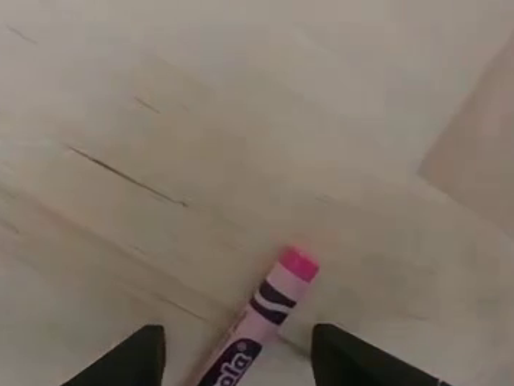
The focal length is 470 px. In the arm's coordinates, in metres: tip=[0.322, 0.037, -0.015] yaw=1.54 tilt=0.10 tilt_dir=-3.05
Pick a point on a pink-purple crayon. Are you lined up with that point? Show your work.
Pink-purple crayon: at (235, 376)
Where the gripper would land: (245, 340)
Gap right in the image: about -0.003 m
Gap up in the image: about -0.004 m
Image right, in the arm's axes = (cos(yaw), sin(yaw)) = (cos(1.54), sin(1.54)) = (0.031, 1.000)
Image up, in the arm's axes = (-sin(yaw), cos(yaw)) = (-1.000, 0.031)
Move = gap right * image right + gap up * image up = -0.003 * (0.031, 1.000) + (-0.004) * (-1.000, 0.031) = (0.004, -0.003) m
Goal = tip + move = (0.322, 0.037) + (0.004, -0.003) = (0.326, 0.034) m
Distance to move = sqrt(0.004^2 + (-0.003)^2) = 0.005 m
Lined up (within 0.02 m)? 0.005 < 0.02, so yes
